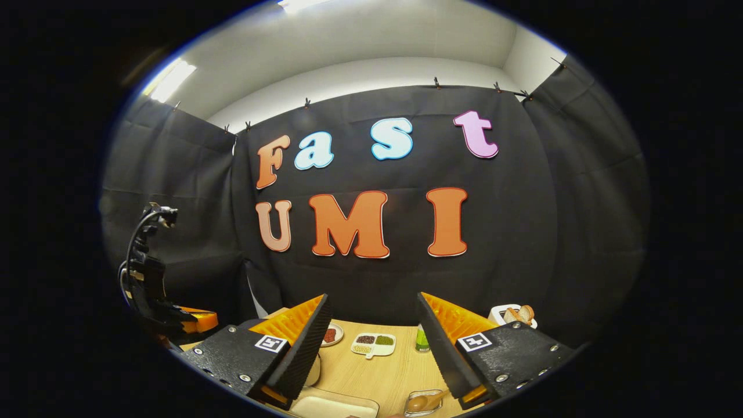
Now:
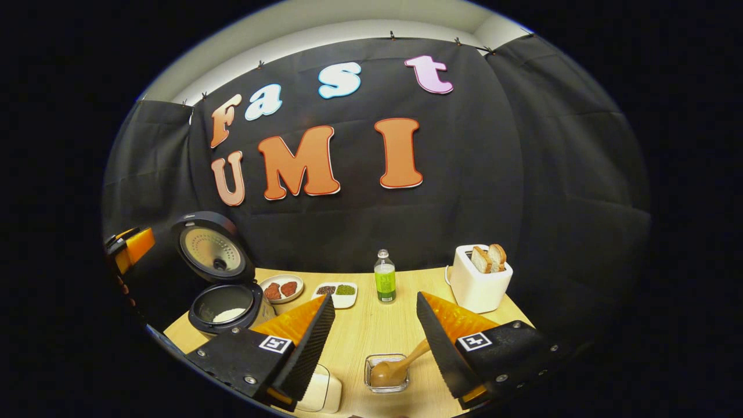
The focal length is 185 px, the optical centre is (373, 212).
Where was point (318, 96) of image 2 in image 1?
[371, 155]
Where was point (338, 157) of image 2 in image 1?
[389, 223]
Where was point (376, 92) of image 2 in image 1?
[427, 156]
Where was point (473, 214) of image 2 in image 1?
[508, 277]
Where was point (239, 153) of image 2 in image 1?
[288, 203]
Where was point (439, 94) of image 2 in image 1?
[485, 158]
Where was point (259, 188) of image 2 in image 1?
[307, 242]
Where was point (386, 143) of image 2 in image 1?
[436, 213]
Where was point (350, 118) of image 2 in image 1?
[403, 185]
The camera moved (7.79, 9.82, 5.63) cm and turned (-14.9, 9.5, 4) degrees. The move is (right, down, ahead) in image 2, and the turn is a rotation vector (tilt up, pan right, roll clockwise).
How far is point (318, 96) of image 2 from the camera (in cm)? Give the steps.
Same point in image 1: (371, 155)
Lens distortion: too large to triangulate
Depth ≈ 61.6 cm
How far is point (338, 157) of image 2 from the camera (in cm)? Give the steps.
Same point in image 1: (389, 223)
Lens distortion: too large to triangulate
Depth ≈ 68.2 cm
